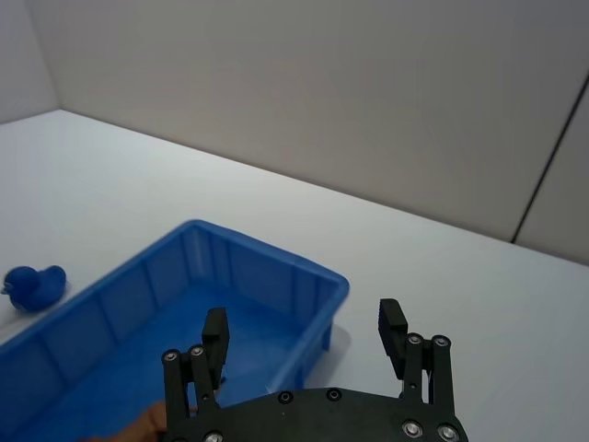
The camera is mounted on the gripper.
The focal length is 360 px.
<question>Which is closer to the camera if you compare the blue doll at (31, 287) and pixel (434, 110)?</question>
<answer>the blue doll at (31, 287)</answer>
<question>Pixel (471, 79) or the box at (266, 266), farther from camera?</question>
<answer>pixel (471, 79)</answer>
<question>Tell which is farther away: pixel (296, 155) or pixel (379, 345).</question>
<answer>pixel (296, 155)</answer>
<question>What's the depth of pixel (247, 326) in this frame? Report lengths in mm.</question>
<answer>343 mm</answer>
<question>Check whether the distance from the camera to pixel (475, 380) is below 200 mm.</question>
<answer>no</answer>
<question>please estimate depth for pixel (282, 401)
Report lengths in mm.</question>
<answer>111 mm</answer>
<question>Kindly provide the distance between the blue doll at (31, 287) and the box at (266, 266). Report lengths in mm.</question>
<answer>225 mm</answer>
